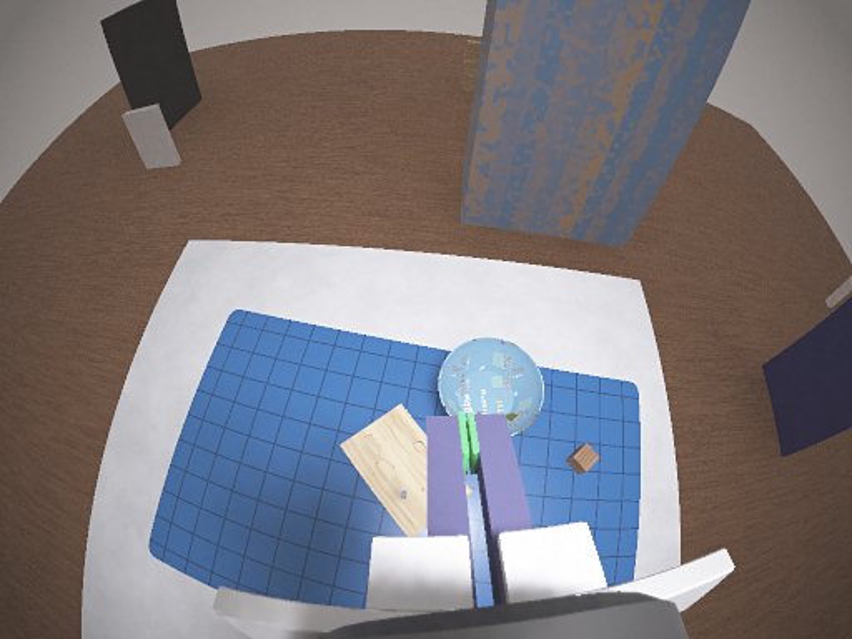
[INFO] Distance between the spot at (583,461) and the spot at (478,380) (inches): 6.7 in
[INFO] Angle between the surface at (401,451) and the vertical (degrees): 90°
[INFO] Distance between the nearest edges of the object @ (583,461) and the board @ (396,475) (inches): 5.0 in
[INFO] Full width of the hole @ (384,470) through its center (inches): 1.0 in
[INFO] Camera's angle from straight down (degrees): 31°
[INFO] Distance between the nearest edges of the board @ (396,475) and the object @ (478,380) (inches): 1.6 in
